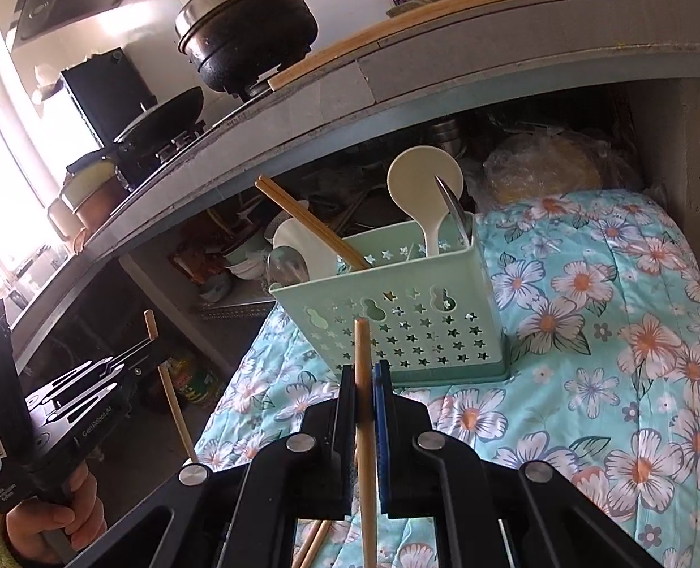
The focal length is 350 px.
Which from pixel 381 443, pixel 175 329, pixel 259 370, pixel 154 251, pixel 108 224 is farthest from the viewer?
pixel 175 329

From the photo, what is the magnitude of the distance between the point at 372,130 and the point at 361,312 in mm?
253

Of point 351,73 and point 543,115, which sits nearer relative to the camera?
point 351,73

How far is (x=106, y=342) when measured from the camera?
1.265m

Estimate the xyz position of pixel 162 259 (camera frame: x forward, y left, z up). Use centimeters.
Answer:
(104.2, 62.8, 8.3)

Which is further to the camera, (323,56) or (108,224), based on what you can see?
(108,224)

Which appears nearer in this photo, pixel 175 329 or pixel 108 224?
pixel 108 224

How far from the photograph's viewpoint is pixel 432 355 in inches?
11.65

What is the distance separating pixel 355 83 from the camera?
1.129ft

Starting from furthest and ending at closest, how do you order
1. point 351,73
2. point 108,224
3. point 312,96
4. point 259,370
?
point 108,224 > point 259,370 > point 312,96 > point 351,73

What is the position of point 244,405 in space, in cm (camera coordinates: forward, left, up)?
(40.7, 13.5, -15.3)

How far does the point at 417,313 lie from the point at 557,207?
294 millimetres

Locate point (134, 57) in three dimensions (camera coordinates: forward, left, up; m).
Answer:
(0.975, 0.872, 0.913)

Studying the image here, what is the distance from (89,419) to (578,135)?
2.362 ft

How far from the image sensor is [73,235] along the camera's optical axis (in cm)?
115.6

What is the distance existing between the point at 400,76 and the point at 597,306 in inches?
12.06

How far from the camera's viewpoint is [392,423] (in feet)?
0.276

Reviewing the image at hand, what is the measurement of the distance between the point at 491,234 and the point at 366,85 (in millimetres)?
246

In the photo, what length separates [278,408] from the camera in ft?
1.270

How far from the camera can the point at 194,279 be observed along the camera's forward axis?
3.626 feet

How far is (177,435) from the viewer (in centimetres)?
119.1

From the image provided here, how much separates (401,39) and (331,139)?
0.166m

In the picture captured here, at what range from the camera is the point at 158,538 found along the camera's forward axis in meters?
0.050
